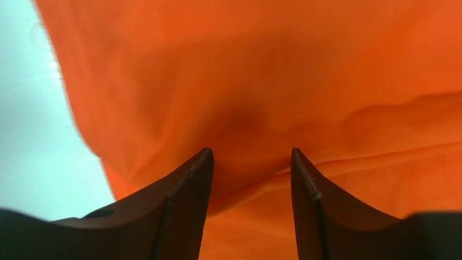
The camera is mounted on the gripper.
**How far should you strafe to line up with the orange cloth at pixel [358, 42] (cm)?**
5.5 cm to the right.

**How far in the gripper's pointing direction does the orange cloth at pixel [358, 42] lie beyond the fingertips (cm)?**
5.5 cm.

